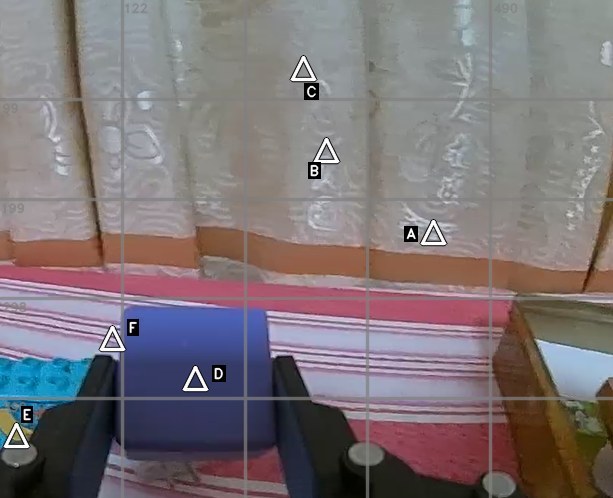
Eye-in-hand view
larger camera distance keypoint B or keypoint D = Keypoint B.
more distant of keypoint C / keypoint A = Keypoint A.
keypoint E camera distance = 180 mm.
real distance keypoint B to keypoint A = 129 mm.
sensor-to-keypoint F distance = 300 mm.
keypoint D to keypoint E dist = 149 mm.
